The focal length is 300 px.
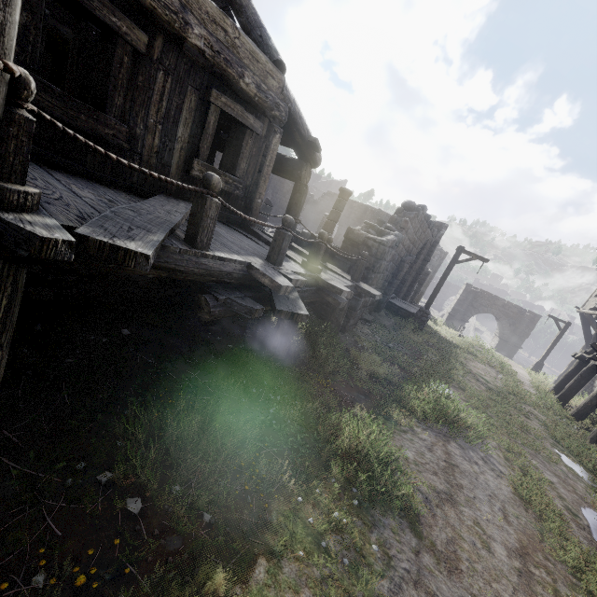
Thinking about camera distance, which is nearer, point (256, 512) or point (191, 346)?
point (256, 512)

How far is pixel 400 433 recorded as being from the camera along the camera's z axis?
17.4 feet

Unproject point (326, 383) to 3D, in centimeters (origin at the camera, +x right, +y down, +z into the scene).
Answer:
(56, 175, 611)

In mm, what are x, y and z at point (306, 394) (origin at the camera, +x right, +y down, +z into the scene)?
(140, 1689, 5273)

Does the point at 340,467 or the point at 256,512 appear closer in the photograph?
the point at 256,512

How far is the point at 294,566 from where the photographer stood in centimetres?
261

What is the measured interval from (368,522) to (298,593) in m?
1.16

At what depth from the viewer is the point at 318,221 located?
41812mm

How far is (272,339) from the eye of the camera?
6191 mm

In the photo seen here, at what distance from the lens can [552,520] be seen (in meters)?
4.57

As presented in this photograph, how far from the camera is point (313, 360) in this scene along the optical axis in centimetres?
643

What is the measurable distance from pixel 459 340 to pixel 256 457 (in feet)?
65.6

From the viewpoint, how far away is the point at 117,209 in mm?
2730

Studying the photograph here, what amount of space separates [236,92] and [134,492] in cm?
597

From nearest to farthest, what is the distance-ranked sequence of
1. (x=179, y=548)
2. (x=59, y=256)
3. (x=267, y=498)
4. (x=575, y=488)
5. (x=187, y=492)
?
(x=59, y=256) < (x=179, y=548) < (x=187, y=492) < (x=267, y=498) < (x=575, y=488)

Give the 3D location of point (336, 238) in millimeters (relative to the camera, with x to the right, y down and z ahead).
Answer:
(5157, -8214, 40750)

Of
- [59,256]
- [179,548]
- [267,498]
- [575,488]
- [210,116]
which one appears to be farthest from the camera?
[575,488]

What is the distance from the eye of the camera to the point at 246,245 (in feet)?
16.4

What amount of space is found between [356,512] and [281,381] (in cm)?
224

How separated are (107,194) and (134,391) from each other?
2470mm

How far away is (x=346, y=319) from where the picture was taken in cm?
967

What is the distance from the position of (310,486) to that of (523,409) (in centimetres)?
1002

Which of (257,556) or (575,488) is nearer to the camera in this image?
(257,556)
